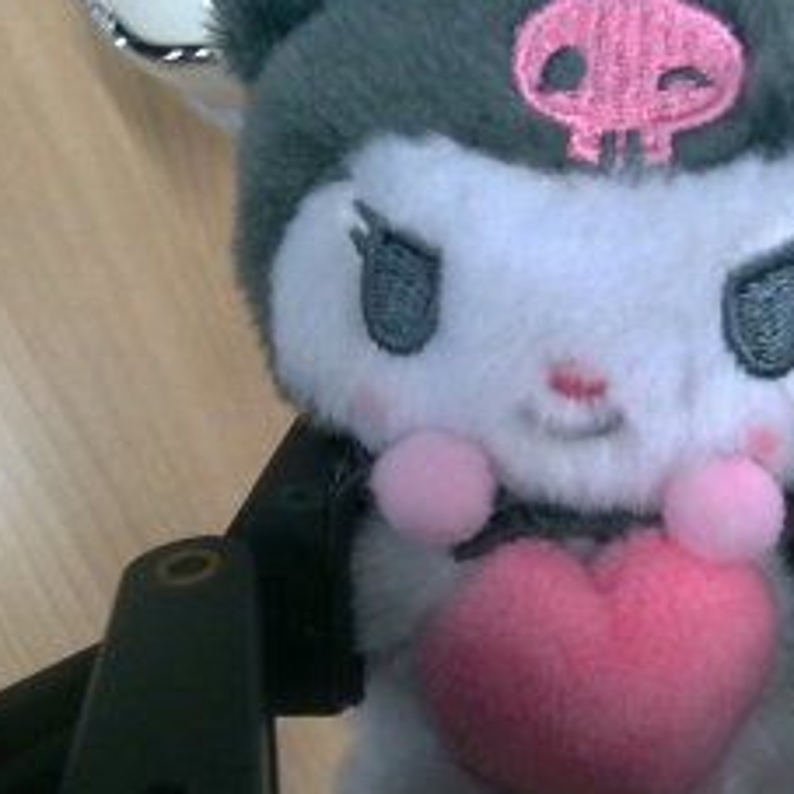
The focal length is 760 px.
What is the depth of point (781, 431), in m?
0.073
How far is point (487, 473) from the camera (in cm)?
7.3
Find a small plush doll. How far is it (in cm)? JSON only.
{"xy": [613, 180], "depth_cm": 6.6}
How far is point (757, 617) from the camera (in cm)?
7.1
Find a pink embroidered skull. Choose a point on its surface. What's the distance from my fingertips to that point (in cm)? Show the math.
Where the fingertips would meet: pixel (555, 428), depth: about 11.2 cm
Pink embroidered skull: pixel (627, 61), depth: about 6.4 cm
Ahead = object depth - fingertip depth = 6.4 - 11.2 = -4.8 cm
Right of the fingertips: about 0.2 cm
Down from the fingertips: about -3.4 cm
Straight-line distance = sqrt(ahead^2 + right^2 + down^2) = sqrt((-4.8)^2 + 0.2^2 + (-3.4)^2) = 5.9 cm
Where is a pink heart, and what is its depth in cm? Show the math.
Pixel: (592, 666)
Opposite edges: (421, 668), (767, 668)
Apparent span = 767 - 421 = 346 px
True span: about 3.3 cm
Depth = focal length * true span / apparent span = 760 * 3.3 / 346 = 7.2 cm
